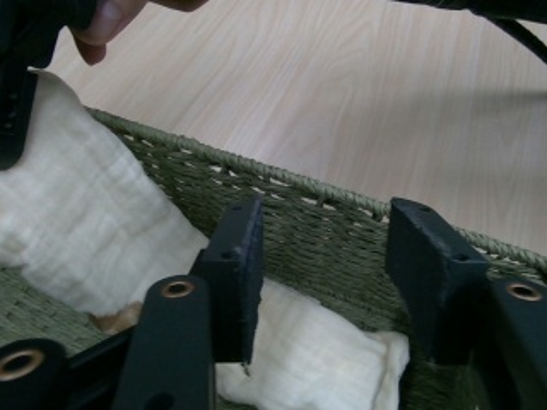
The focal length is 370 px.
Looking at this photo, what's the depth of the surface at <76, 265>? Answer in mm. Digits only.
166
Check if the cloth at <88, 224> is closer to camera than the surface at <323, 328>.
yep
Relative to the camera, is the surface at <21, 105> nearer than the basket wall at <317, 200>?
yep
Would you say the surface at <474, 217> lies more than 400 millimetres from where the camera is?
nope
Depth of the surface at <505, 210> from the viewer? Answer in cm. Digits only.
29.9
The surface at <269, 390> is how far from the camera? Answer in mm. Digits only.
190
